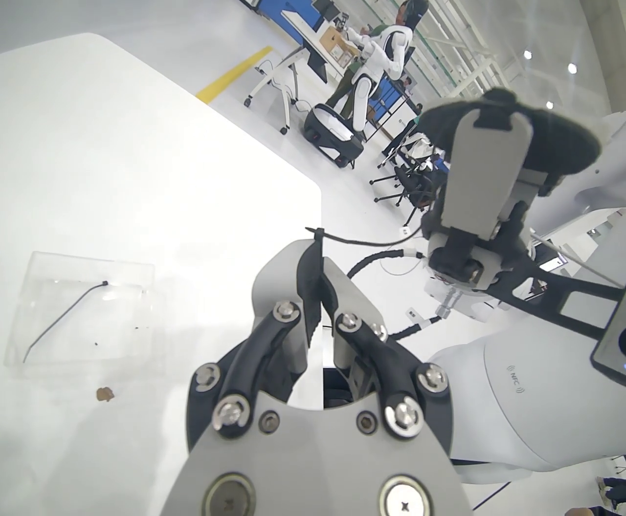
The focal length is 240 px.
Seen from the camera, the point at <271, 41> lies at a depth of 371.3cm.
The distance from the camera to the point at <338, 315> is 9.1cm.
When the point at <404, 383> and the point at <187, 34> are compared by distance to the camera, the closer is the point at <404, 383>.
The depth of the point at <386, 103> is 407.0cm.
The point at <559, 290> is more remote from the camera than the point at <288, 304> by 5.7cm.
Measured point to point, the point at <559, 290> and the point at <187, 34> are 339.1cm apart.
